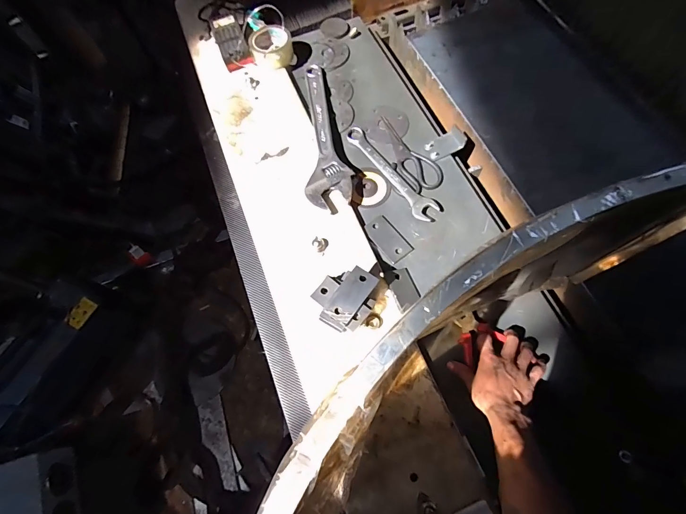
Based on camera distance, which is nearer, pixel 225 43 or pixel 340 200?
pixel 340 200

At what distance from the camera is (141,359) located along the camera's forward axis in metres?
1.38

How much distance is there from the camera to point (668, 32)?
548mm

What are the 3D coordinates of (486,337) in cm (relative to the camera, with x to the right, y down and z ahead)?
(23.9, 13.3, 57.5)

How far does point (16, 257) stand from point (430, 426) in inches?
60.52

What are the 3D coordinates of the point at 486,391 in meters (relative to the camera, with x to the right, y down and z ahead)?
(0.213, 0.199, 0.512)

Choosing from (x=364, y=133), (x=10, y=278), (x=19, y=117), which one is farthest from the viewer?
(x=19, y=117)

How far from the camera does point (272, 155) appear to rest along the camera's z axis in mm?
762

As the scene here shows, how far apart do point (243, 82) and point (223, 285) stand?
894mm

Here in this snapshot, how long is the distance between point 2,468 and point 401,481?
1113mm

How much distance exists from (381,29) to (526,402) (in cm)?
96.7

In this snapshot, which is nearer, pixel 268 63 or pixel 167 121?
pixel 268 63

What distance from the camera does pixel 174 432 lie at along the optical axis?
4.319ft

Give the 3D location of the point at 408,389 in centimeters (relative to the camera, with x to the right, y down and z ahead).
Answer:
(11.0, 22.2, 57.8)

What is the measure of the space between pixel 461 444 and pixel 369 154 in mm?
579

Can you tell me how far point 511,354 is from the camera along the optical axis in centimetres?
54.8

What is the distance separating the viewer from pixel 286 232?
675mm

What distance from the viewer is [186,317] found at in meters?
1.45

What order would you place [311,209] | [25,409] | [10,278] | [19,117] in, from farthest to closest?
1. [19,117]
2. [10,278]
3. [25,409]
4. [311,209]

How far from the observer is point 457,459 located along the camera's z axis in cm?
52.8

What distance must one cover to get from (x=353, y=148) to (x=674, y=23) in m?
0.56

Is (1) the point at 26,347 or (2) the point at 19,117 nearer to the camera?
(1) the point at 26,347

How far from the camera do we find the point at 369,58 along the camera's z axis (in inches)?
34.35
